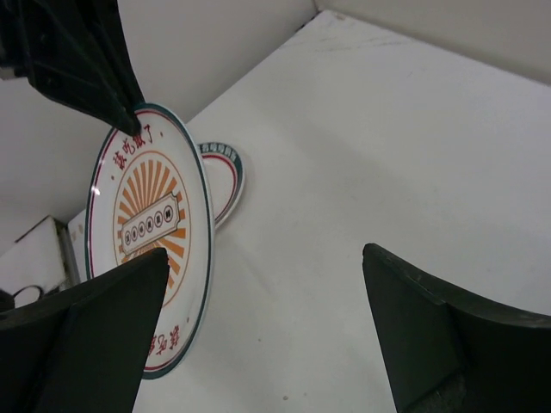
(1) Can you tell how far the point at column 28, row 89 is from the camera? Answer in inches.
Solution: The depth is 21.8 inches.
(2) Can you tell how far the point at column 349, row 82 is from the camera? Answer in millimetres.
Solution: Close to 566 millimetres.
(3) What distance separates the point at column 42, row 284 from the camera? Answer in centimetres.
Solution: The point at column 42, row 284 sits about 60.6 centimetres away.
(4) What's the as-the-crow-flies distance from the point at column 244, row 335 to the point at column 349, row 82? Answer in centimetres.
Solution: It's about 42.8 centimetres.
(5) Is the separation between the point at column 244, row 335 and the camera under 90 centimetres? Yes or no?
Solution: Yes
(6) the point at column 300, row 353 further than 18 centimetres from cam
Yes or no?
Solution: Yes
